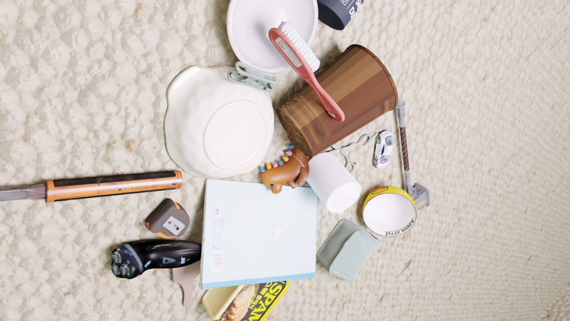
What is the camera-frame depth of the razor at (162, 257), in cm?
64.8
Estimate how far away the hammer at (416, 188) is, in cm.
93.2
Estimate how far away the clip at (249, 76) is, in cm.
60.1
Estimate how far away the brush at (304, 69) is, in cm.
60.0
